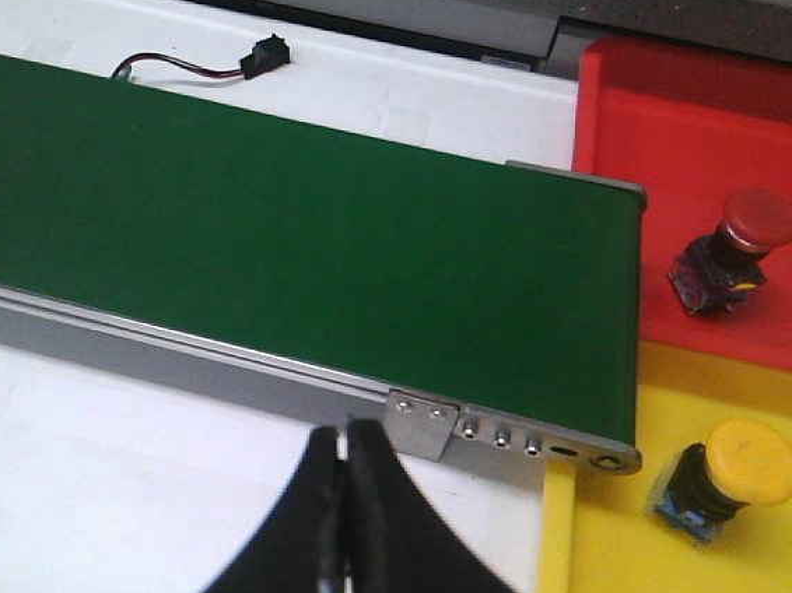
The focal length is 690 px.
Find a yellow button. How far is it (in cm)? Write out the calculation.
Location: (746, 453)
Opposite edges: (748, 420), (748, 502)
Apparent size = 502 - 420 = 82 px
Physical size ≈ 3.5 cm
Depth = focal length * physical size / apparent size = 690 * 3.5 / 82 = 29.5 cm
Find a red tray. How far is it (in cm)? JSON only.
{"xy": [687, 123], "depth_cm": 51.3}
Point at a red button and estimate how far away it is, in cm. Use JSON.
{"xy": [756, 214], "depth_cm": 36.2}
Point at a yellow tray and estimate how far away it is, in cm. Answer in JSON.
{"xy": [621, 578], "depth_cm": 33.6}
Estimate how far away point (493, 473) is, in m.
0.364
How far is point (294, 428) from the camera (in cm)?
37.4
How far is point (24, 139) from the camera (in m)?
0.384
